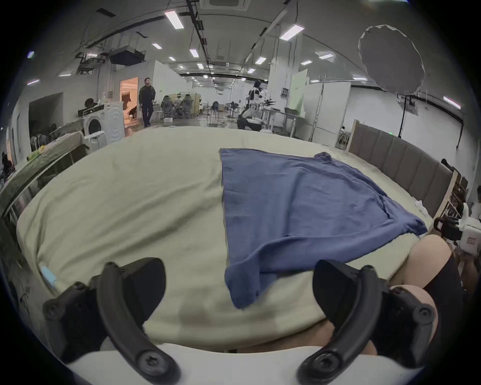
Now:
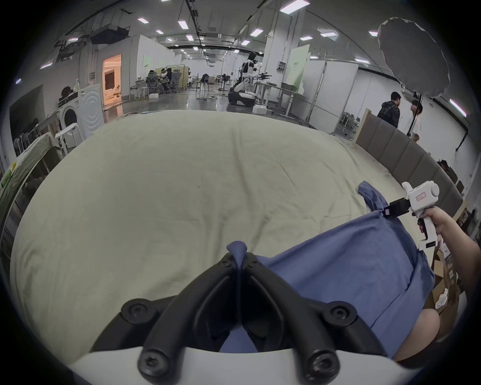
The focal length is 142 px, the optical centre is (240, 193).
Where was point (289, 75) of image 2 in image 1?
[292, 100]
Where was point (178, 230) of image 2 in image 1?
[212, 163]
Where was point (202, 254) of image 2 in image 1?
[225, 169]
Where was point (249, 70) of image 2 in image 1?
[255, 97]
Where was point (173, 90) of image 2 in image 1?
[186, 116]
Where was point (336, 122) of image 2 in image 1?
[335, 140]
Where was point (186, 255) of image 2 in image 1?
[216, 169]
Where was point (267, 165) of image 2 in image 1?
[263, 150]
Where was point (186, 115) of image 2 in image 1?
[206, 129]
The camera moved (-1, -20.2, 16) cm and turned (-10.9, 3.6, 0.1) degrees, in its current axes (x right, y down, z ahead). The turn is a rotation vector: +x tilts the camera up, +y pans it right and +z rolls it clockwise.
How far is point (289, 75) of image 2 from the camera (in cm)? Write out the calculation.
Match in image 1: (292, 100)
Lens distortion: too large to triangulate
Depth by eye ≈ 295.7 cm
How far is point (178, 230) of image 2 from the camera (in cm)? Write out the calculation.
Match in image 1: (212, 163)
Lens distortion: too large to triangulate
Depth by eye ≈ 18.7 cm
